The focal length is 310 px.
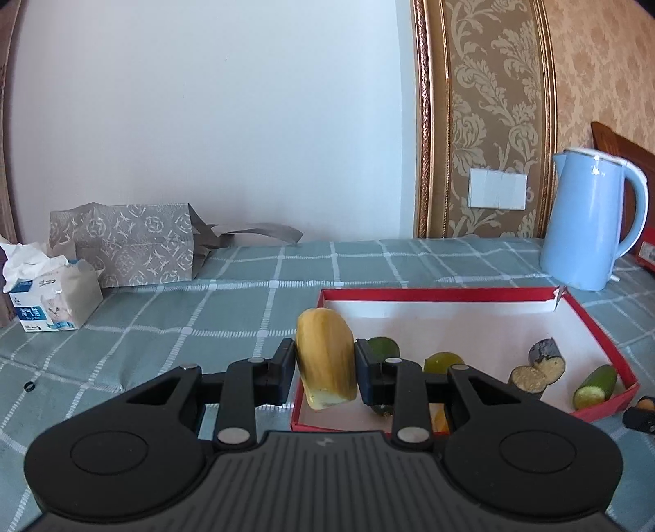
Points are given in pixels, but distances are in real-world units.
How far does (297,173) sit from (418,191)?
27.4 cm

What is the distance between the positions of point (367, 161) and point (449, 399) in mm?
661

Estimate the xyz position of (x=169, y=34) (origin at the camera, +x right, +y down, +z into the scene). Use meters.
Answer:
(-0.379, -0.585, 0.504)

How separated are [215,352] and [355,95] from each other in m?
0.61

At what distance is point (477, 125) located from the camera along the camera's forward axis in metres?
0.57

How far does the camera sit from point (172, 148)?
63.2cm

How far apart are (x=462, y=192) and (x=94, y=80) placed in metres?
0.99

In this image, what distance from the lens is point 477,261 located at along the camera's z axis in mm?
494

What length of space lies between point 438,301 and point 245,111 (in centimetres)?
57.8

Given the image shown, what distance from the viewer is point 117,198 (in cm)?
66.4

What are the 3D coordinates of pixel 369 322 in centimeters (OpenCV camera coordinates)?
(5.0, 5.5, 33.7)

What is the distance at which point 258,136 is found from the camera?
63.8cm

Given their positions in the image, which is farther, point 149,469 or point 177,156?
point 177,156

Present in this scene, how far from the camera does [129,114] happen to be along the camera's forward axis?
58.1 centimetres

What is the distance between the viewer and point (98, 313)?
0.35m

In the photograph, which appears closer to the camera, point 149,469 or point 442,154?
point 149,469

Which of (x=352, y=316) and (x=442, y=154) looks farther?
(x=442, y=154)

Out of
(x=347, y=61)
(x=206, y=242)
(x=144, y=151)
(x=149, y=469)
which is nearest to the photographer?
(x=149, y=469)

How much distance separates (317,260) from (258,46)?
517 mm

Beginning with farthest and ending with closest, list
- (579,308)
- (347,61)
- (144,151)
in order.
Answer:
1. (144,151)
2. (347,61)
3. (579,308)

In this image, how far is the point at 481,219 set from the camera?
65.5cm

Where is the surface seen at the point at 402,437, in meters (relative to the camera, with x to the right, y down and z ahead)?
(0.017, 0.036, 0.059)

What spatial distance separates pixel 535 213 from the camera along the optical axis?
0.65 m
